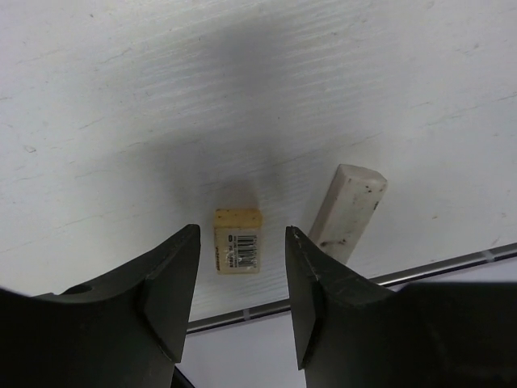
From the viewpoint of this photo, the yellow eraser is 148 mm away.
